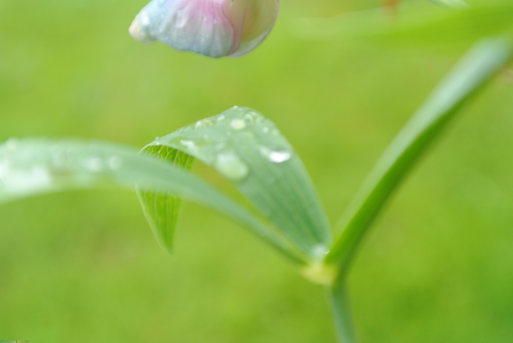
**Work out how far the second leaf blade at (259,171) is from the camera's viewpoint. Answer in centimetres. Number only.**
10.3

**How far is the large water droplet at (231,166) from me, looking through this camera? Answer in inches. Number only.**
4.0

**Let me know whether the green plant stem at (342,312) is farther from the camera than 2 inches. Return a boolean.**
True

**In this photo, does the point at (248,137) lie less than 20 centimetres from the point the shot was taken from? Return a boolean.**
True

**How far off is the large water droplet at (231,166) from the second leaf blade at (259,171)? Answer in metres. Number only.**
0.005

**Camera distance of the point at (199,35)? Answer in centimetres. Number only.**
11.2

